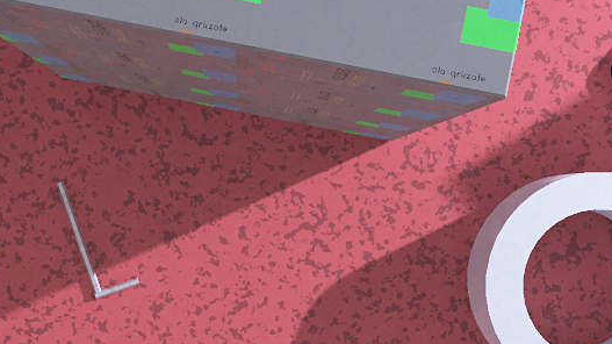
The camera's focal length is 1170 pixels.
For this image, is the camera closer to the hex key at pixel (85, 251) or not, when compared with the box at pixel (257, 13)?
[1] Yes
[2] No
Answer: 2
Is the spot at (599, 264) nearer the camera than the spot at (217, 66) is?
[1] Yes
[2] No
Answer: 2
What's the distance to the spot at (408, 90) from the camera position?
[1] 25.4 cm
[2] 38.3 cm
Answer: 2
The spot at (480, 43) or the spot at (132, 291): which one is nearer the camera?
[1] the spot at (132, 291)
[2] the spot at (480, 43)
Answer: 2
I'm checking: the spot at (79, 72) further than 30 cm from the camera?
[1] No
[2] Yes
Answer: 2
the depth at the spot at (512, 97)?
[1] 63.5 cm
[2] 34.2 cm
Answer: 1
